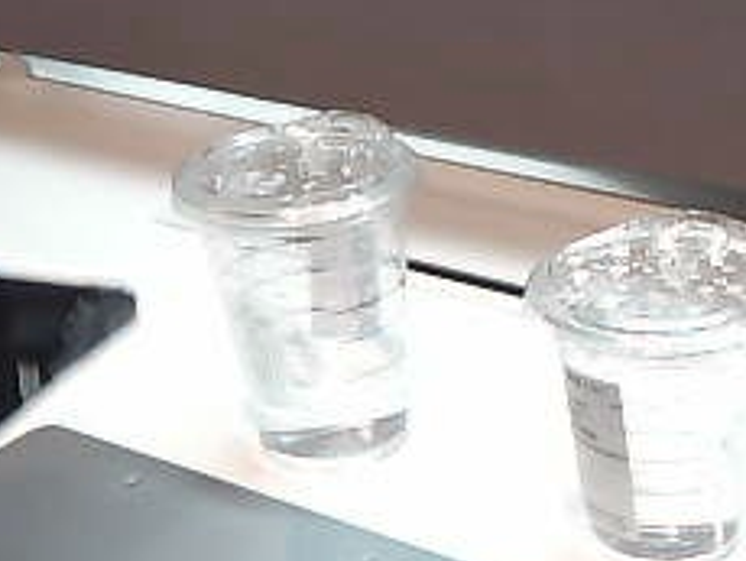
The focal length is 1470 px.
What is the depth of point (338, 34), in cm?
91.2
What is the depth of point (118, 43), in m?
1.031
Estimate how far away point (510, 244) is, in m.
0.813
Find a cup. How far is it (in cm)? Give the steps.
Position in the image: (293, 290)
Endpoints: (293, 118), (293, 455)
Apparent size = 455 - 118 = 337 px
True size ≈ 13.8 cm
Depth = focal length · true size / apparent size = 1470 · 13.8 / 337 = 60.2 cm
